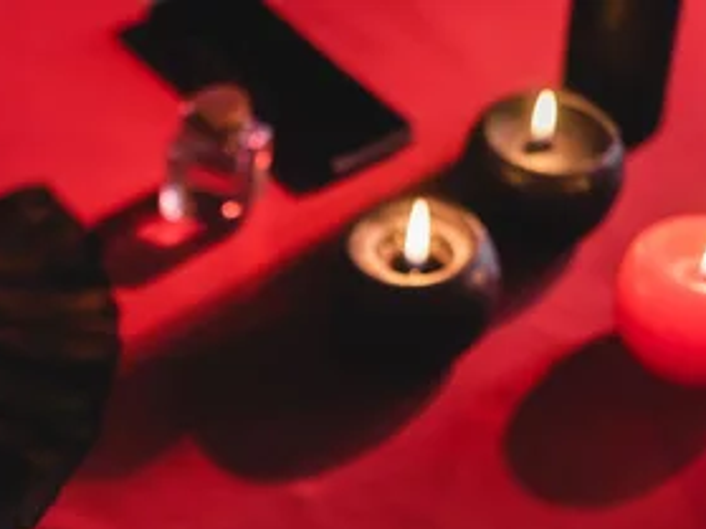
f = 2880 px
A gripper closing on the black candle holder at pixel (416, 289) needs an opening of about 0.07 m.
